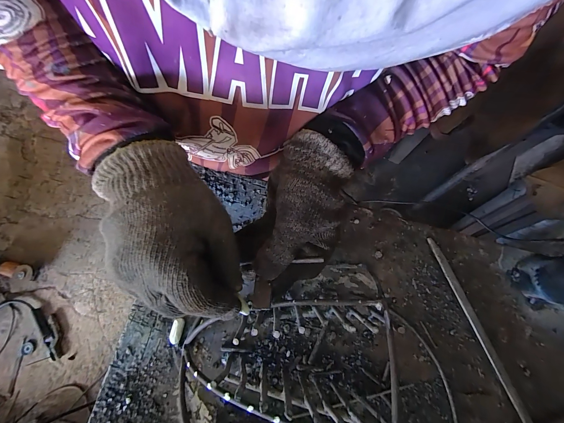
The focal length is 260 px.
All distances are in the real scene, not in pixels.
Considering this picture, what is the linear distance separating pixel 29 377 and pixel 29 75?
4.534ft

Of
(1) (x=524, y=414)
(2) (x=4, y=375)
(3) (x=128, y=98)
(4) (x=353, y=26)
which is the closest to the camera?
(4) (x=353, y=26)

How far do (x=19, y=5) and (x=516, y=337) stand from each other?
54.5 cm

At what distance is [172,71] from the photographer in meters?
0.22

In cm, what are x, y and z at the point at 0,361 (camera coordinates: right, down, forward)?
(-111.6, 59.5, 103.6)

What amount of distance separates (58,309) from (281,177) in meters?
1.36

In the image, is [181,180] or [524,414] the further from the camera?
[524,414]

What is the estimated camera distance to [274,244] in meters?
0.23

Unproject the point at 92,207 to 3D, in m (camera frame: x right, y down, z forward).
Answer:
(-0.905, -0.017, 1.242)

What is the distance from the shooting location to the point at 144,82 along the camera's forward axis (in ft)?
0.72

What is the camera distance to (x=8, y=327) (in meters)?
1.10

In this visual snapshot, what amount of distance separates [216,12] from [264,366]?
309mm

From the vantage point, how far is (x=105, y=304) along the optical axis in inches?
44.03

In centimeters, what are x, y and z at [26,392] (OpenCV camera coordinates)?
(-99.6, 70.7, 101.5)

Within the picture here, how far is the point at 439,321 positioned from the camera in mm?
292

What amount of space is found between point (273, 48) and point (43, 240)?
4.989 feet

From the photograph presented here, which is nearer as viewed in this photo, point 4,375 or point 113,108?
point 113,108

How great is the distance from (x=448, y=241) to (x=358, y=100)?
0.20 m

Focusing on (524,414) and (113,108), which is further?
(524,414)

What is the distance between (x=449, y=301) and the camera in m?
0.30

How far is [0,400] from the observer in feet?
3.29

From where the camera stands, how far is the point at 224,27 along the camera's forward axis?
159 millimetres

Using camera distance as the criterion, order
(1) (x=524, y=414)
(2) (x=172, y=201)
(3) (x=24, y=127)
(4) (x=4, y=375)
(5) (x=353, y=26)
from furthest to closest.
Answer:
(3) (x=24, y=127), (4) (x=4, y=375), (1) (x=524, y=414), (2) (x=172, y=201), (5) (x=353, y=26)
